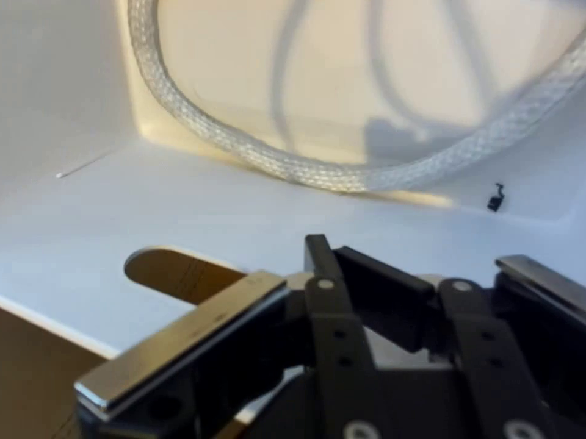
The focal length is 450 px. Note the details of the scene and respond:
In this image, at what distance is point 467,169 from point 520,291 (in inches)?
4.99

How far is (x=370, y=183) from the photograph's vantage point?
0.247 meters

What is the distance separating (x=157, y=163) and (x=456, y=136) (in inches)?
6.73

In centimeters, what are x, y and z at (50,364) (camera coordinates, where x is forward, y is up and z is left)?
(23.4, -7.9, 13.2)

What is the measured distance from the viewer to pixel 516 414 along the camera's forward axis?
7.6 cm

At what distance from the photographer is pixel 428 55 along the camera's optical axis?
0.220 metres

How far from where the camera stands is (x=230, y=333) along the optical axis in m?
0.102

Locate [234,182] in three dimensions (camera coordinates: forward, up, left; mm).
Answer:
(262, 22, 35)

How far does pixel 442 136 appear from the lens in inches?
9.31

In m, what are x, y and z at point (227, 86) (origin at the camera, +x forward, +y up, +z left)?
(0.260, 0.078, 0.039)

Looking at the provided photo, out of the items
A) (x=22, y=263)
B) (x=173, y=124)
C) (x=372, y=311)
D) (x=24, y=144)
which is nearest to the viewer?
(x=372, y=311)

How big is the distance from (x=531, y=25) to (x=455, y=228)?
0.097 m

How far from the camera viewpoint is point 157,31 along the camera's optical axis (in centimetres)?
25.6

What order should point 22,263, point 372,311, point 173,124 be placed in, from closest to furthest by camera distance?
1. point 372,311
2. point 22,263
3. point 173,124

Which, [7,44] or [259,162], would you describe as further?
[259,162]

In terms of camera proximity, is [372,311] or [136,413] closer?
[136,413]

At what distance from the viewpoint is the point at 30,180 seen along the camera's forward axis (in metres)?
0.233

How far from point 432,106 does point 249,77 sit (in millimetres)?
100

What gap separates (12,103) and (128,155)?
0.245ft

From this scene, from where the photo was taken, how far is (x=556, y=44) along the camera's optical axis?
0.204m

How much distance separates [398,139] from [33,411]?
0.772ft

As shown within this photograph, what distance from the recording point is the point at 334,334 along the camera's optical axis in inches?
3.85

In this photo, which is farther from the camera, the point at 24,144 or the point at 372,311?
the point at 24,144
